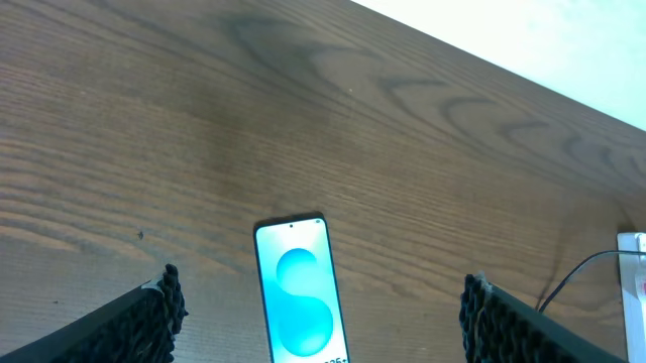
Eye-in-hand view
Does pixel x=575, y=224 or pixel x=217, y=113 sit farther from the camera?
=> Pixel x=575, y=224
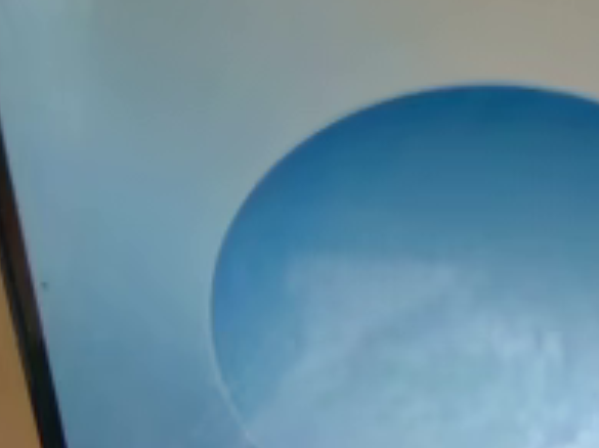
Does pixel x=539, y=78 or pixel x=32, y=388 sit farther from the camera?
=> Pixel x=32, y=388
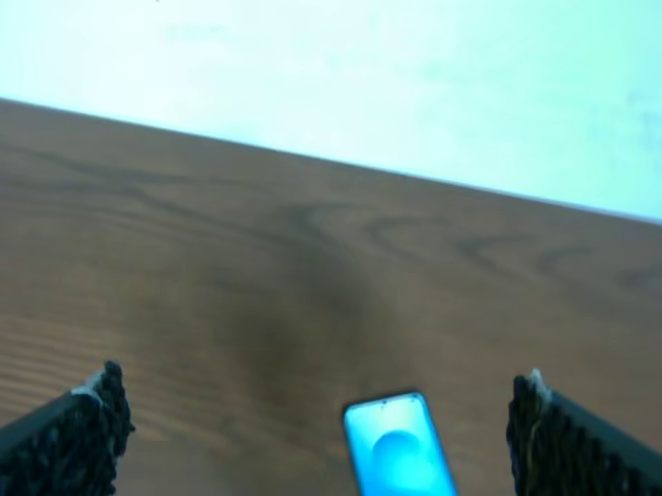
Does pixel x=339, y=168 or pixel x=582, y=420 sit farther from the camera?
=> Pixel x=339, y=168
